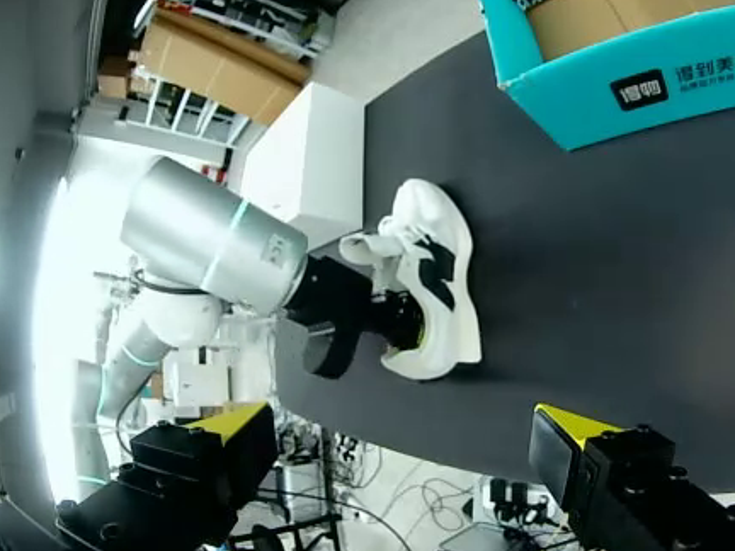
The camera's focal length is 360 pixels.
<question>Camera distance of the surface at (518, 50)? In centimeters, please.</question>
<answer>33.4 cm</answer>
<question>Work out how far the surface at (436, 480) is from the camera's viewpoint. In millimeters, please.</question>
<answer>1372 mm</answer>
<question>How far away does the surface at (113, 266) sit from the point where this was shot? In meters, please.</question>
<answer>3.873 m</answer>
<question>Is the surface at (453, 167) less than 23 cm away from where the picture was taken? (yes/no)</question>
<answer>no</answer>
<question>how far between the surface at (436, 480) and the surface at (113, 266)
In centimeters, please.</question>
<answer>453.5 cm</answer>
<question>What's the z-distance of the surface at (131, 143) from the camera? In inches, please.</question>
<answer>163.6 in</answer>
